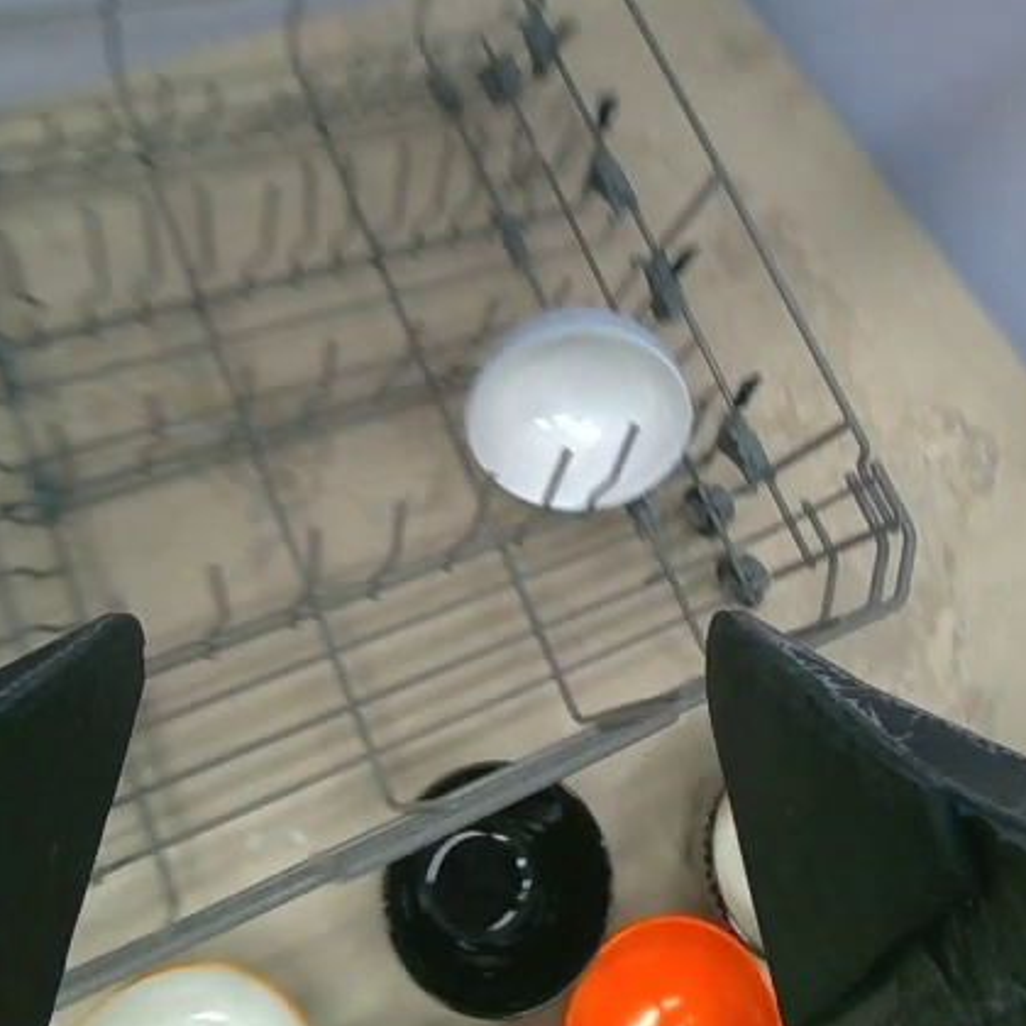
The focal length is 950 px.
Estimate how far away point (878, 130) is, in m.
0.793
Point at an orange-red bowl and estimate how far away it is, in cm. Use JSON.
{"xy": [673, 983], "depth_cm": 47.3}
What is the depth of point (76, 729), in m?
0.121
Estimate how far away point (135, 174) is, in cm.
59.3
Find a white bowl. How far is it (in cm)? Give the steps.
Pixel: (580, 377)
Edge pixels: (506, 488), (656, 337)
Apparent span = √((656 − 506)² + (488 − 337)²) = 213 px
Actual span ≈ 11.9 cm
Distance from the camera = focal length × actual span / apparent span = 950 × 11.9 / 213 = 53.1 cm
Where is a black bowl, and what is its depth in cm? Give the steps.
Pixel: (494, 909)
Edge pixels: (405, 965), (609, 866)
Apparent span = √((609 − 405)² + (965 − 866)²) = 227 px
Actual span ≈ 10.7 cm
Distance from the camera = focal length × actual span / apparent span = 950 × 10.7 / 227 = 44.8 cm
